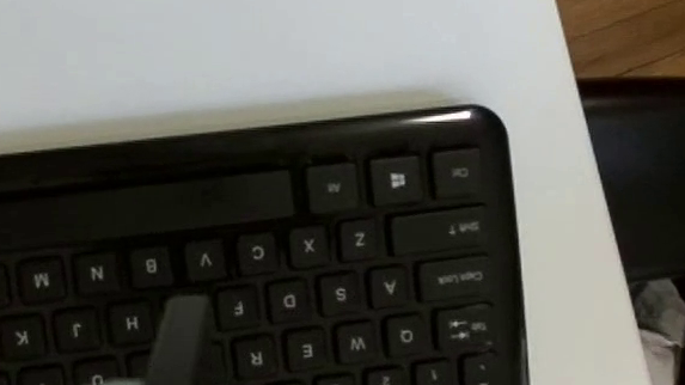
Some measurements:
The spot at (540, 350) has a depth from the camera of 14.4 inches.
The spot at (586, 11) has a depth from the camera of 44.7 inches.
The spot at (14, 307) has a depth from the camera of 11.6 inches.
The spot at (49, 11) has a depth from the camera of 11.9 inches.
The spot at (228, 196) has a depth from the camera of 12.1 inches.
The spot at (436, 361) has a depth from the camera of 13.0 inches.
